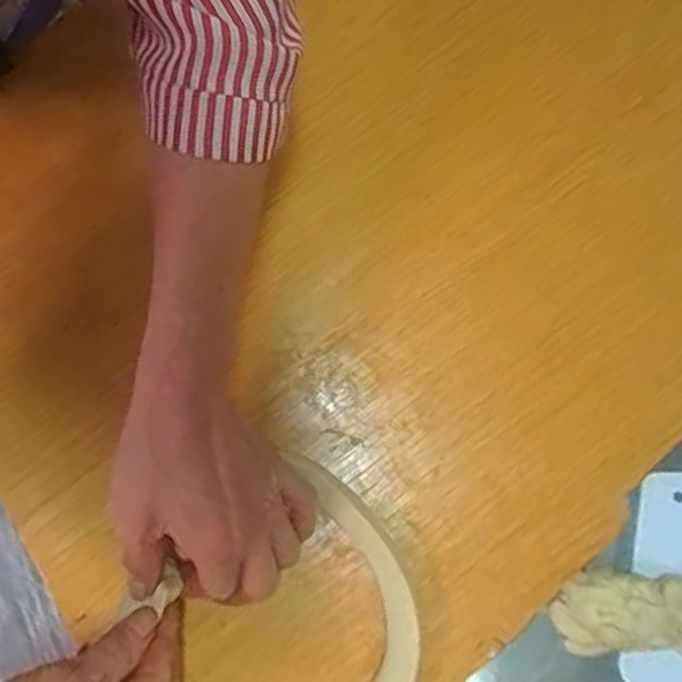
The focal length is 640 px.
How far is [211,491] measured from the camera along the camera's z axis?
329 mm

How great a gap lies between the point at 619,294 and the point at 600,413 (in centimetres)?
8.2

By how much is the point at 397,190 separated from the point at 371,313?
9.0cm

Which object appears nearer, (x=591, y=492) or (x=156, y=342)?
(x=156, y=342)

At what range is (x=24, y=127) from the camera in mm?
442

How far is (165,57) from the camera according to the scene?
0.928 feet

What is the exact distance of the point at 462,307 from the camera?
44.1 cm

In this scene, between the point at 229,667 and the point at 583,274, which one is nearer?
the point at 229,667

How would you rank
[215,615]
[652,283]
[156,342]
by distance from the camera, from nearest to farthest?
1. [156,342]
2. [215,615]
3. [652,283]

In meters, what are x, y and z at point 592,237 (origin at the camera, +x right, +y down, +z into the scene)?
(0.177, -0.075, 0.451)

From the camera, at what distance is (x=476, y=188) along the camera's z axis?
0.447 meters

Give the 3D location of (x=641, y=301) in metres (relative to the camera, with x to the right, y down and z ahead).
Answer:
(0.205, -0.029, 0.447)

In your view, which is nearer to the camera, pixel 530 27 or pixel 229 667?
pixel 229 667

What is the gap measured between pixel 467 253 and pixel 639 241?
0.123 metres

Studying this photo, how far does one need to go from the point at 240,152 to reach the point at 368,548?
23.5cm

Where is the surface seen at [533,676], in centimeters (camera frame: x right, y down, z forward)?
(10.9, 18.5, 40.8)

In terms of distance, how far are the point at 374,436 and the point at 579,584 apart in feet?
0.460

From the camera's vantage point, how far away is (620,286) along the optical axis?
44.7 cm

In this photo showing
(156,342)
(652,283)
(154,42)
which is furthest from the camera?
(652,283)

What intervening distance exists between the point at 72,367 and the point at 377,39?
321mm

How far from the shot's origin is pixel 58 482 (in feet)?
1.321

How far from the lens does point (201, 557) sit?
0.337 metres

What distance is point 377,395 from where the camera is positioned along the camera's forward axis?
16.73 inches
